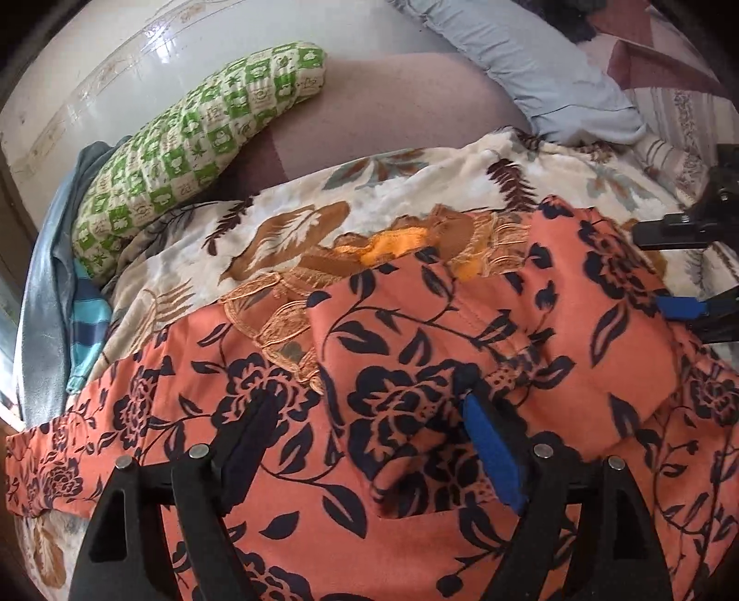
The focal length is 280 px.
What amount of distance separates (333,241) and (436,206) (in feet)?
0.351

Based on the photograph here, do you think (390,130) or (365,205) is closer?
(365,205)

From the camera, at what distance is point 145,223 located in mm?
312

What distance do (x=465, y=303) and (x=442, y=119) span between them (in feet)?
1.345

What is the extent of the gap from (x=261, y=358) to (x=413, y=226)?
169mm

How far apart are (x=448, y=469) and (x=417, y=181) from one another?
30.3 centimetres

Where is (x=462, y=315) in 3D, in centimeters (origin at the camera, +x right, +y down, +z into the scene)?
(5.2, -0.1, 15.2)

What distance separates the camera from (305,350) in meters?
0.175

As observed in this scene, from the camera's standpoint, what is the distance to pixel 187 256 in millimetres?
323

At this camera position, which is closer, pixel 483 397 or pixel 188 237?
pixel 483 397

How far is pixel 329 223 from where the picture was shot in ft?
0.984

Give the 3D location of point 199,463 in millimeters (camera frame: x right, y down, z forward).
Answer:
(-48, 41, 62)

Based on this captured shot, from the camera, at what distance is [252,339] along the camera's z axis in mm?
188

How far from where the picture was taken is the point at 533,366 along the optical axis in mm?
126

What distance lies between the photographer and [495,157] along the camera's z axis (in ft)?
1.027

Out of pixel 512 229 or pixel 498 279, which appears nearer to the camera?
pixel 498 279

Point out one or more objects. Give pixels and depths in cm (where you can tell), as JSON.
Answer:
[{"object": "bare mauve quilted mattress", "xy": [392, 101], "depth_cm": 36.7}, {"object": "long green-and-white checked bolster pillow", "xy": [193, 138], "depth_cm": 28.0}, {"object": "pale blue pillow", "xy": [545, 64]}]

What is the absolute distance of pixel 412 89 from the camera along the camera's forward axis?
361 mm
